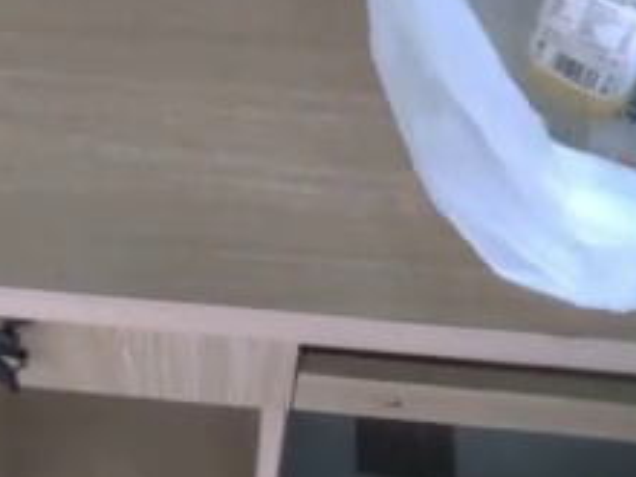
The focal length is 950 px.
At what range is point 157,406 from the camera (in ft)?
3.364

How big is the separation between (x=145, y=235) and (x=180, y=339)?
7.4 centimetres

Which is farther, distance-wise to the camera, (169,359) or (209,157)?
(169,359)

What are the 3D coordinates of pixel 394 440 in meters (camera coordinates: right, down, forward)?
(0.090, 0.244, 1.167)

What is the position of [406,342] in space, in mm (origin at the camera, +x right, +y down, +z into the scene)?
(39, 48, 442)

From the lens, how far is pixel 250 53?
51.9 cm

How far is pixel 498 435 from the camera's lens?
118.7 centimetres

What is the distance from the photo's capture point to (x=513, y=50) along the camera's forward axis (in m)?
0.536

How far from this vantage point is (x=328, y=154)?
0.484 metres

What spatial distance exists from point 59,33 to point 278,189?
0.157m

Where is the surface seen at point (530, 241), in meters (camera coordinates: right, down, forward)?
(0.086, 0.002, 0.407)

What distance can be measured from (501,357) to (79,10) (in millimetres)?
292

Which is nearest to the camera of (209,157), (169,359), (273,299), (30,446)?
(273,299)

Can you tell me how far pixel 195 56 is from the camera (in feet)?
1.683

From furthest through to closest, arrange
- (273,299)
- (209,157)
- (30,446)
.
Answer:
(30,446) > (209,157) > (273,299)

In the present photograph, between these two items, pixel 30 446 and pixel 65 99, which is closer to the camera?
pixel 65 99

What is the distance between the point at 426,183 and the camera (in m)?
0.451

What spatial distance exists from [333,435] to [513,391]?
2.169 ft

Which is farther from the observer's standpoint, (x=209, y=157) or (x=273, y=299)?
(x=209, y=157)

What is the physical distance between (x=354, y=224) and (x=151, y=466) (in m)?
0.614

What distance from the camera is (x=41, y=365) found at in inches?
20.85

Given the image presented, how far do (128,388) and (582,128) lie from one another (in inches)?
11.36

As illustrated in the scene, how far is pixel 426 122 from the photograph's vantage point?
0.440 metres
